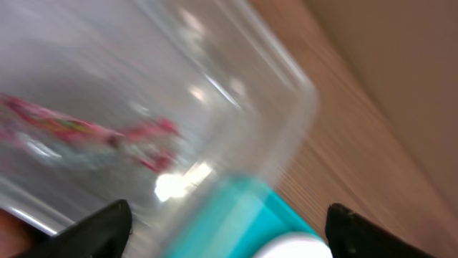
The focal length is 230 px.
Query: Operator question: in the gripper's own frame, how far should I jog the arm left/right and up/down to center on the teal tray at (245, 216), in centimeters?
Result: Right by 2.0 cm, down by 14.1 cm
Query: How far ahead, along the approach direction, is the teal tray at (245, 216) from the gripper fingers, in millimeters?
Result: 132 mm
